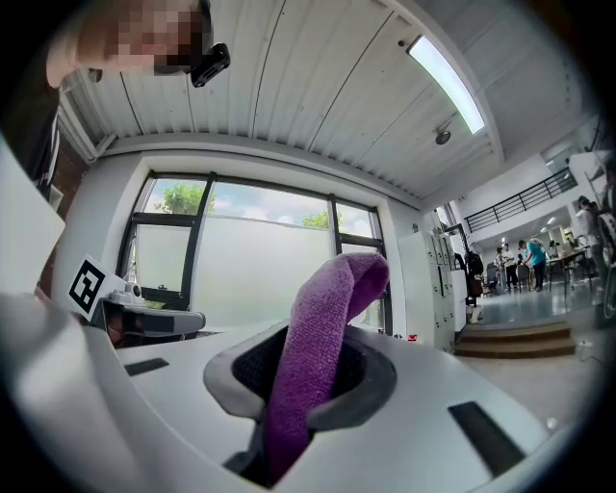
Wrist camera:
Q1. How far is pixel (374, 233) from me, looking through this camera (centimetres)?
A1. 233.6 centimetres

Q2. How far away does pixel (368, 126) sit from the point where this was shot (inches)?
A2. 50.7 inches

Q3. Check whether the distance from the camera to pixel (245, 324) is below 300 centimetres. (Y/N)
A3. Y

